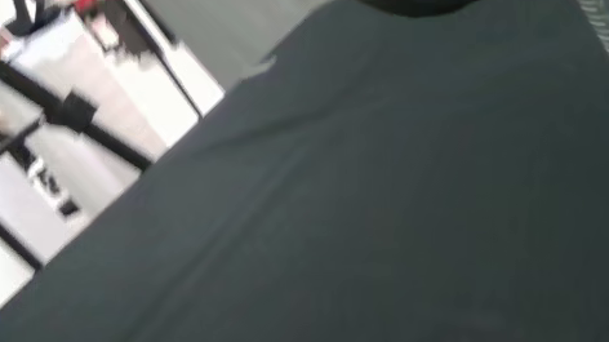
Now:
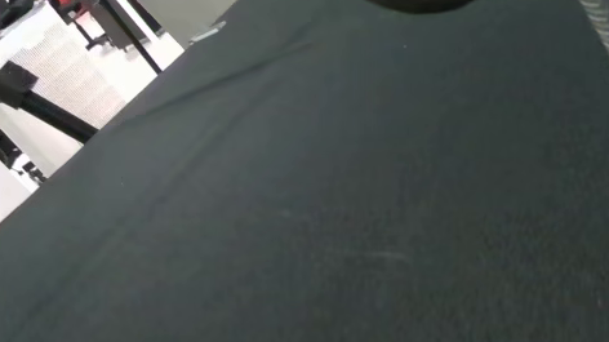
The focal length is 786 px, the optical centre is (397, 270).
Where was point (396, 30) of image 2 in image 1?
[458, 91]
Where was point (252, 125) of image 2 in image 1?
[318, 173]
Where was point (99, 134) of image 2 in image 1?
[154, 165]
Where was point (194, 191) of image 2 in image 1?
[267, 235]
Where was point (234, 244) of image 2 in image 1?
[317, 293]
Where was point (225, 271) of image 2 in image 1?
[311, 320]
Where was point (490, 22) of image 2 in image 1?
[555, 95]
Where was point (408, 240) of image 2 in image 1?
[495, 307]
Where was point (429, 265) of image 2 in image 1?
[519, 333]
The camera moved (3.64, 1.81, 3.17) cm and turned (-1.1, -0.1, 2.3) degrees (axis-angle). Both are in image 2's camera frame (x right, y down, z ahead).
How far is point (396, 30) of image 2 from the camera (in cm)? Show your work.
Same point in image 1: (458, 91)
Lens distortion: small
Corrected for the turn = (458, 91) rotated by (1.1, 0.1, -2.3) degrees = (452, 73)
Parallax in x = 452 - 396 = 56 px
Pixels from centre = 452 - 397 = 55 px
Depth = (focal length · move right - pixels from centre · move ahead) / parallax = (786 · 3.64 - 55 · 3.17) / 56 = (2861.04 - 174.35) / 56 = 2686.69 / 56 = 48.0 cm
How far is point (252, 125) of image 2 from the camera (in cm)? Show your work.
Same point in image 1: (318, 173)
Lens distortion: small
Corrected for the turn = (318, 173) rotated by (1.1, 0.1, -2.3) degrees = (315, 161)
Parallax in x = 315 - 252 = 63 px
Pixels from centre = 315 - 397 = -82 px
Depth = (focal length · move right - pixels from centre · move ahead) / parallax = (786 · 3.64 - (-82) · 3.17) / 63 = (2861.04 - (-259.94)) / 63 = 3120.98 / 63 = 49.5 cm
